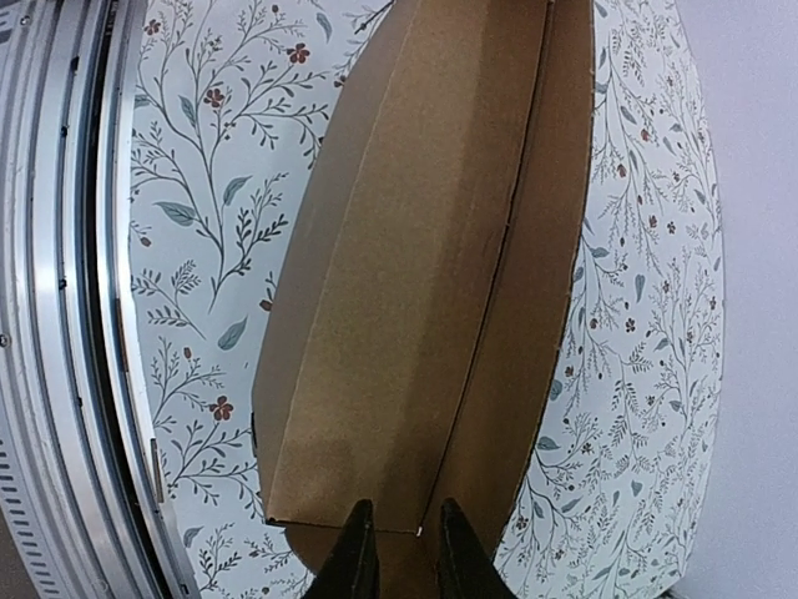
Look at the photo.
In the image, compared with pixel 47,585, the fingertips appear higher.
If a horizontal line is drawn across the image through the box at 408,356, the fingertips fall below it.
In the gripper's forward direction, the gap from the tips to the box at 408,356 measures 6 centimeters.
